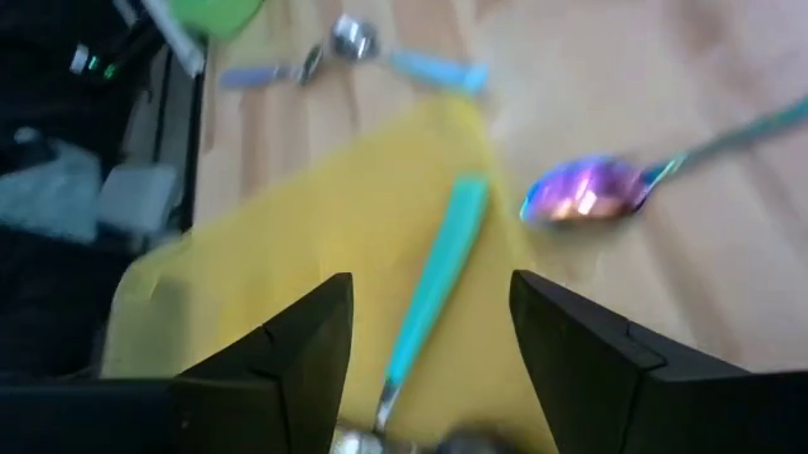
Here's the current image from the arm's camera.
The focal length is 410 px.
(1) Looking from the camera, on which side of the iridescent spoon seen at (596, 188) would you fail to find the blue handle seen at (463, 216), right or left?
Solution: right
(2) If an outpainting tool extended the scene outward past the blue handle, away from the iridescent spoon seen at (596, 188), which border would grow, left or right?
Solution: left
